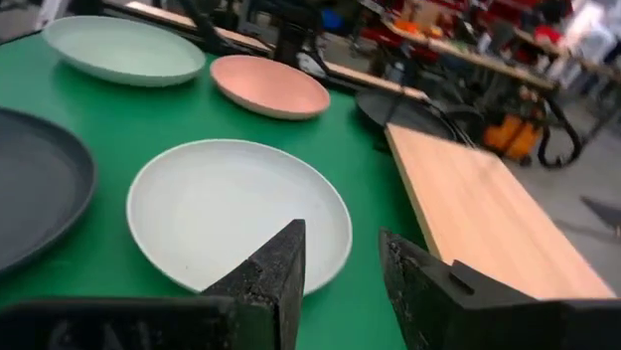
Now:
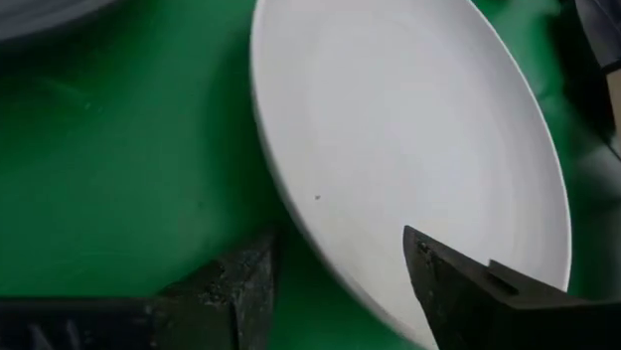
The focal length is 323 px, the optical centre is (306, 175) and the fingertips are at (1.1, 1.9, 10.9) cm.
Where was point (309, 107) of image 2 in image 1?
[180, 230]
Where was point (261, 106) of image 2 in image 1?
[140, 246]
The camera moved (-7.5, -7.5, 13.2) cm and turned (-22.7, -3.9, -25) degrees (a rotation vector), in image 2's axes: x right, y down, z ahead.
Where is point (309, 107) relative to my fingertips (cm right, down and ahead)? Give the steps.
Match in image 1: (180, 230)
Lens distortion: small
Corrected for the turn = (180, 230) rotated by (22.7, 3.9, 25) degrees = (216, 49)
Parallax in x = 216 - 309 = -93 px
Pixels from centre = 216 - 306 = -90 px
Depth = (focal length × move right - pixels from centre × move ahead) / parallax = (323 × (-7.5) - (-90) × 13.2) / (-93) = (-2422.5 - (-1188)) / (-93) = -1234.5 / (-93) = 13.3 cm
Right of the camera = (x - centre x) × depth / focal length = (309 - 306) × 13.3 / 323 = 0.1 cm
Down from the camera = (y - centre y) × depth / focal length = (107 - 175) × 13.3 / 323 = -2.8 cm
From the fingertips = (right, down, depth) - fingertips = (0.1, -2.8, 13.3) - (1.1, 1.9, 10.9) = (-1.0, -4.7, 2.4) cm
Between the fingers? no
